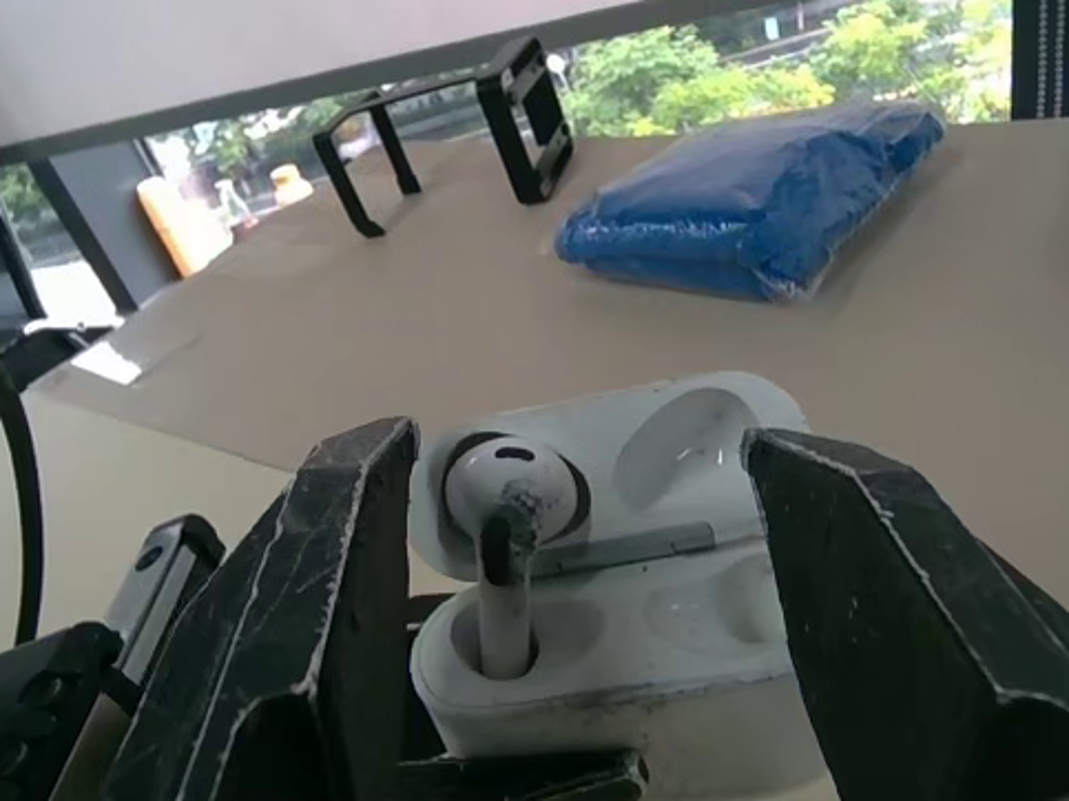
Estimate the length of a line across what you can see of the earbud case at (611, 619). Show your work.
Physical size ≈ 4.2 cm
Opposite edges: (603, 395), (617, 746)
Size in the image = sqrt((617 - 603)^2 + (746 - 395)^2) = 351 px
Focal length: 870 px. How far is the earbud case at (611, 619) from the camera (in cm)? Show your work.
Depth = focal length * physical size / size in the image = 870 * 4.2 / 351 = 10.4 cm
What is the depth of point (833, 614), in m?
0.08
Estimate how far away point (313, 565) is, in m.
0.07
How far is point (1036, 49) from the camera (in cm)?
62.6
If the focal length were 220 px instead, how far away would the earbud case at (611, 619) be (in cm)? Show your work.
Depth = focal length * physical size / size in the image = 220 * 4.2 / 351 = 2.6 cm
